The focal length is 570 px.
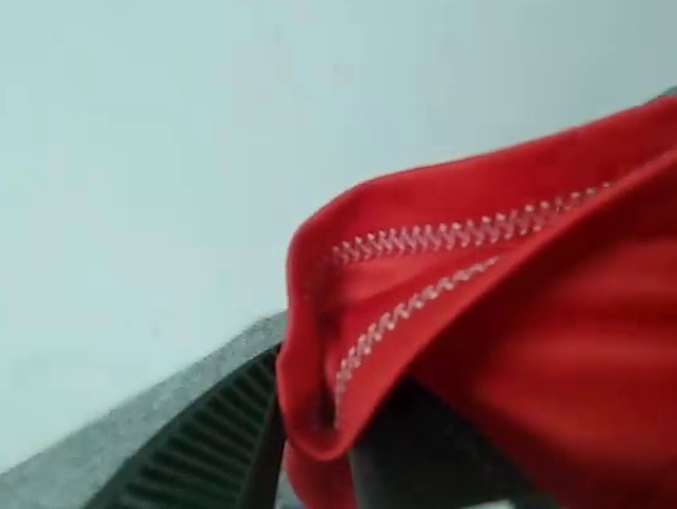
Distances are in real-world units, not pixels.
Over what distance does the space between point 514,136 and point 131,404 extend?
12.62 inches

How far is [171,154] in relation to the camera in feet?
1.081

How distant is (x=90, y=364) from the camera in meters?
0.400

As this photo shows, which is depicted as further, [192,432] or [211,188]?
[211,188]

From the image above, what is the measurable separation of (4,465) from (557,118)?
1.524ft

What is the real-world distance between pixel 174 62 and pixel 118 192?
3.32 inches

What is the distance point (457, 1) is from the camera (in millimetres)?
301

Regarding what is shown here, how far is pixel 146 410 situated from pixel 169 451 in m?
0.336

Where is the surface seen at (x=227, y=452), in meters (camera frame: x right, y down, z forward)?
(-0.018, 0.033, 0.096)

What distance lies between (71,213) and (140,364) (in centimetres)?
12.1

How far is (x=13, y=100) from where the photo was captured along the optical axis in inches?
12.00

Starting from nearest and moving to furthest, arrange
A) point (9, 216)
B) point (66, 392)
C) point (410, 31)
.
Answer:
1. point (410, 31)
2. point (9, 216)
3. point (66, 392)

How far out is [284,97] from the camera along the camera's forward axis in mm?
319

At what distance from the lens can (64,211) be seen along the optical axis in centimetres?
34.0

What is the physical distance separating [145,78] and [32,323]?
182mm

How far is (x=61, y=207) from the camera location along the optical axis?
33.9 cm

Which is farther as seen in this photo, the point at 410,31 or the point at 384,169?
the point at 384,169

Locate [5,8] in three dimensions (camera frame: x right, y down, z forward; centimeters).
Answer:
(-16.2, -12.0, 28.1)

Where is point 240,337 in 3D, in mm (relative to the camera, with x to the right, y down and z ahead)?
(-68, 57, 399)

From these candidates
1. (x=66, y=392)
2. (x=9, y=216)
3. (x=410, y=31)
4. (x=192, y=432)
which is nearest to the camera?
(x=192, y=432)

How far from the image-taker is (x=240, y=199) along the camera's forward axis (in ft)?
1.145

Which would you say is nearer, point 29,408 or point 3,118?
point 3,118

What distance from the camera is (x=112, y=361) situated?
15.76 inches
